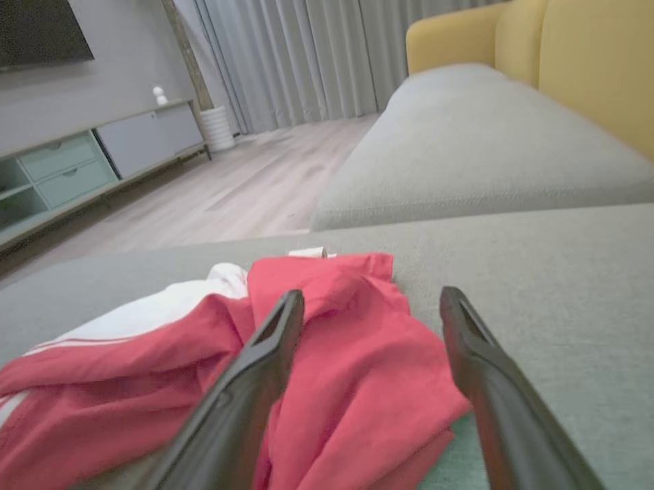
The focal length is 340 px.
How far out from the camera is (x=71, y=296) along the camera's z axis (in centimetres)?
40.0

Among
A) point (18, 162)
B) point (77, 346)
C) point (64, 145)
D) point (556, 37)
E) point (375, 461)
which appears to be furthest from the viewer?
point (64, 145)

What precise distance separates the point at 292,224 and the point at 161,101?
2108mm

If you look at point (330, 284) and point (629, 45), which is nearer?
point (330, 284)

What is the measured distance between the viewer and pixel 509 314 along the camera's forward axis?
0.20 m

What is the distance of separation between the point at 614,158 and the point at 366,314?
518mm

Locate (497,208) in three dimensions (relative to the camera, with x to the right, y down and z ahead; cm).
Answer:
(24.7, -5.4, 46.8)

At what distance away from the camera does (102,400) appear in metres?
0.18

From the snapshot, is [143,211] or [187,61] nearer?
[143,211]

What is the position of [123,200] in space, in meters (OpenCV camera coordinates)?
(-1.390, -0.300, 2.498)

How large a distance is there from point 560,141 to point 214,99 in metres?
3.69

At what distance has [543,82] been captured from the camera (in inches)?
45.45

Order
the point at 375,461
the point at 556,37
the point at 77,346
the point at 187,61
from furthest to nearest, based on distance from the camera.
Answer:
the point at 187,61 > the point at 556,37 > the point at 77,346 > the point at 375,461

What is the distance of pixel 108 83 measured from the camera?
104.50 inches

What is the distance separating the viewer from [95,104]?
256.0cm

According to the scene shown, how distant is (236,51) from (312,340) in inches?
159.84

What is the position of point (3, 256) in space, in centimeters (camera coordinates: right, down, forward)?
(-179.9, 6.9, 201.4)

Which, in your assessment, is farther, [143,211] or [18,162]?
[143,211]

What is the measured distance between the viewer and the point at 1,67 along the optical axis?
198.6 centimetres

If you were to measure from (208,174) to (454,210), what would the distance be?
2419mm

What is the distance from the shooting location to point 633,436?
0.12 metres

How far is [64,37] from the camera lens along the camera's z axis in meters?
2.30

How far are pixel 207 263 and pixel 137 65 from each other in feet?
10.42
